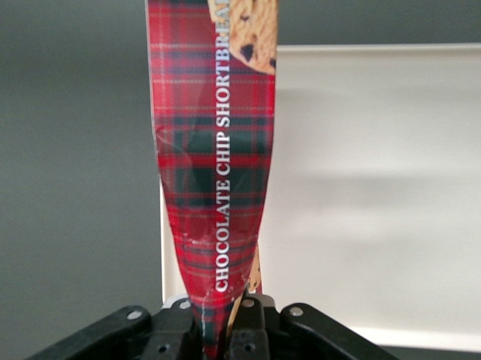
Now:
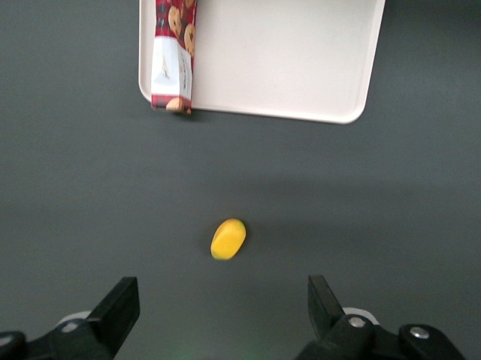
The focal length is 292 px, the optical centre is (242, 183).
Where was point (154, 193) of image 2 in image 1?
out of view
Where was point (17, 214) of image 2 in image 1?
out of view
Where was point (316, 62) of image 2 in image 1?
[459, 245]
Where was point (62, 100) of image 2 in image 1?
[49, 320]
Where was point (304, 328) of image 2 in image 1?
out of view
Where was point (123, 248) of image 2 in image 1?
out of view
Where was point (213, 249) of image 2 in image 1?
out of view
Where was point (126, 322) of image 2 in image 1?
on the gripper
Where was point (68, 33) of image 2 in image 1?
[59, 227]
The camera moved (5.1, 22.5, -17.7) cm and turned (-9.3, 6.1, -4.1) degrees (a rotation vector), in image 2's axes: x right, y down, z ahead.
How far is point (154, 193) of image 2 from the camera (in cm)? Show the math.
In image 1: out of view, so can't triangulate
Depth ≈ 53.7 cm
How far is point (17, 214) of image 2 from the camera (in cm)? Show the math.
In image 1: out of view, so can't triangulate
Depth ≈ 54.7 cm
